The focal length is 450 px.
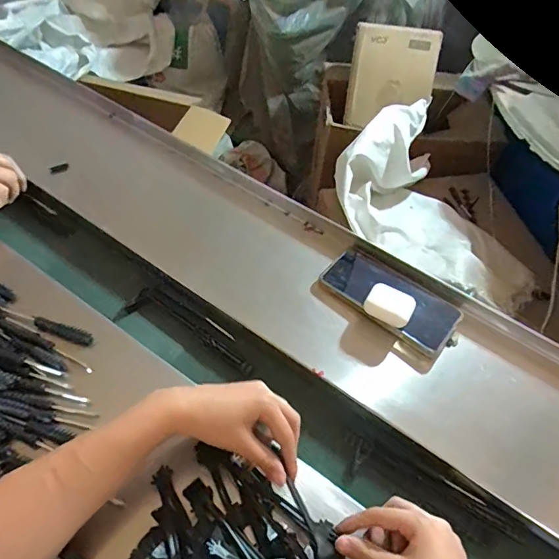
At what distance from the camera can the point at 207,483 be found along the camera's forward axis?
411 millimetres

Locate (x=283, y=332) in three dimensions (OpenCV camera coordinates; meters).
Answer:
(0.005, 0.061, 0.523)

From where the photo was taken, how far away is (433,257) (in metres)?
1.02

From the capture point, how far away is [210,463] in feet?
1.38

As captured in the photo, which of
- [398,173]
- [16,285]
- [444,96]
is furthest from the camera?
[444,96]

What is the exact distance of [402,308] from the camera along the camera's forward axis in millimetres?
518

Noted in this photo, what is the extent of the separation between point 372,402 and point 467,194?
0.94m

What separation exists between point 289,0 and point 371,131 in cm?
51.0

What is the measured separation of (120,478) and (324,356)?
0.24 metres

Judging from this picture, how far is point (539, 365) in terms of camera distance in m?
0.49

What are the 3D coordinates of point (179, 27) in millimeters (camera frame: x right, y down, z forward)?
(-418, -1051, 1895)

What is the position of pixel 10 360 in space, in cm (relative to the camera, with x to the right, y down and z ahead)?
(-27.0, 8.1, 45.6)

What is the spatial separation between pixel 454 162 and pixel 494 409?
1.00 metres

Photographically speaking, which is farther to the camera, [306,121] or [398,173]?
[306,121]

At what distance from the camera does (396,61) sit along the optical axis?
1.24 metres

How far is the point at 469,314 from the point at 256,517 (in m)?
0.32

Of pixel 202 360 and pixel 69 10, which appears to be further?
pixel 69 10

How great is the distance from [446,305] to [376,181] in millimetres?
611

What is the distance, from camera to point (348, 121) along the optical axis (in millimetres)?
1314

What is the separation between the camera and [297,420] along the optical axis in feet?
1.36

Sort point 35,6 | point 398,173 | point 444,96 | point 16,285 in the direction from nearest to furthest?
point 16,285
point 398,173
point 444,96
point 35,6

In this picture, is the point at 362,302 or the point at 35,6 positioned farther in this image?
the point at 35,6

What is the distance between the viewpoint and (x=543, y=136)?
2.951 ft
